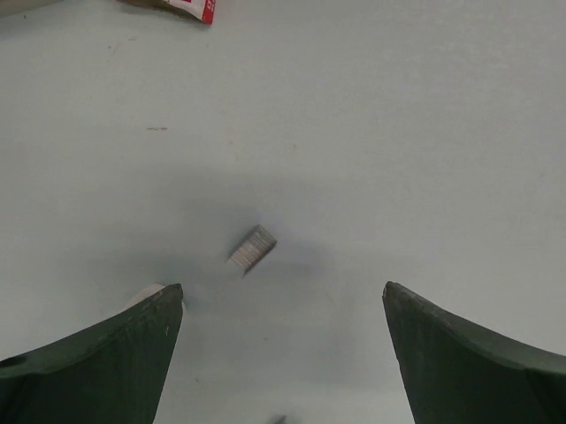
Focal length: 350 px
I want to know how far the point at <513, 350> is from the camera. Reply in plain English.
The depth of the point at <513, 350> is 0.077 meters.

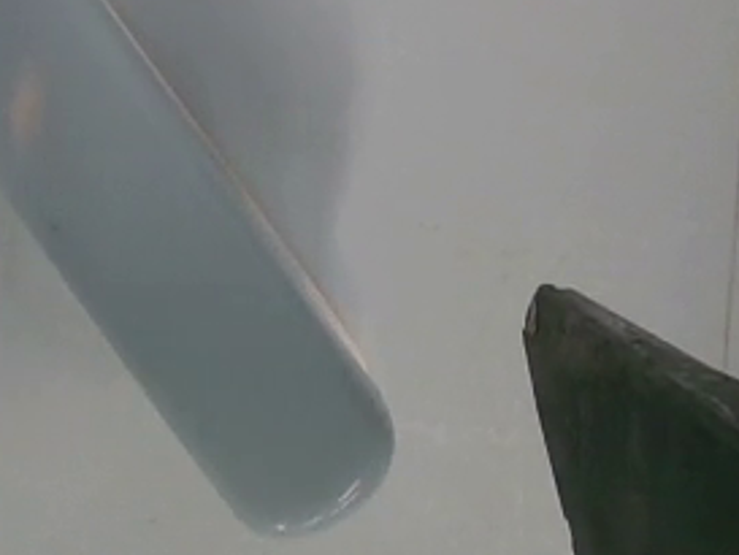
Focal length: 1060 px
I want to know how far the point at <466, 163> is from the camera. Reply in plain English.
The depth of the point at <466, 163> is 0.204 meters.

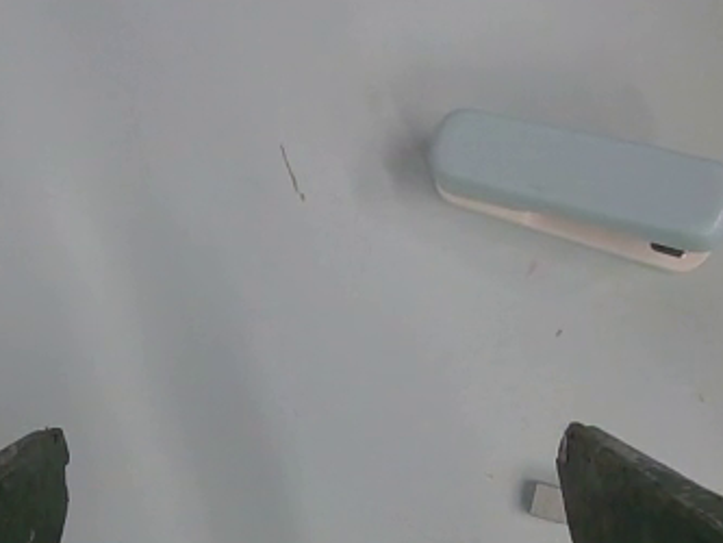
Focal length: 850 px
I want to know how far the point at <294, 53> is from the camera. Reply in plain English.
The depth of the point at <294, 53> is 0.365 meters.

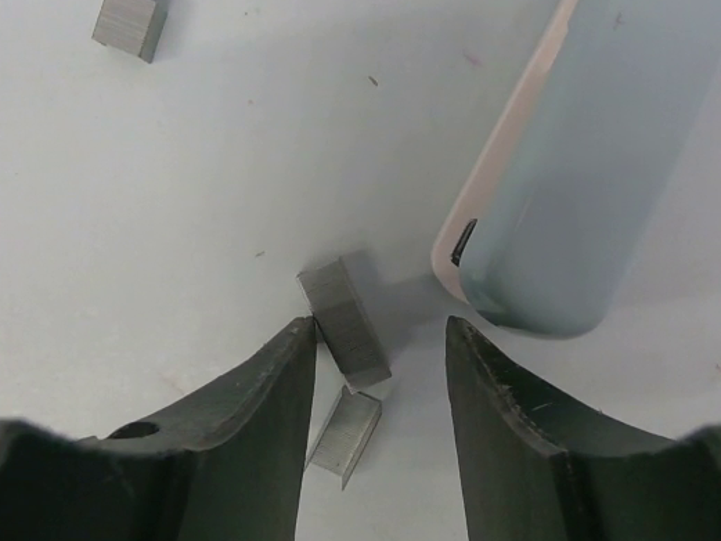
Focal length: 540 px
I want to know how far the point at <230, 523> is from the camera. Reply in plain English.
The depth of the point at <230, 523> is 0.067 meters.

